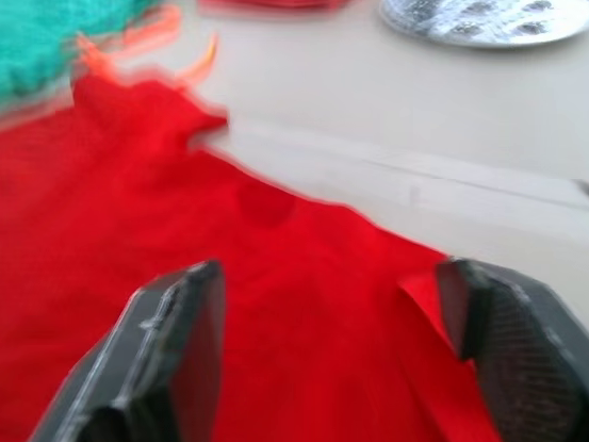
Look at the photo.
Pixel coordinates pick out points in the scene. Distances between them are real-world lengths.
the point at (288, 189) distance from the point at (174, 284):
7.2 inches
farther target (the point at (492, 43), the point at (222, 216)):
the point at (492, 43)
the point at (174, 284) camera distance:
3.0 inches
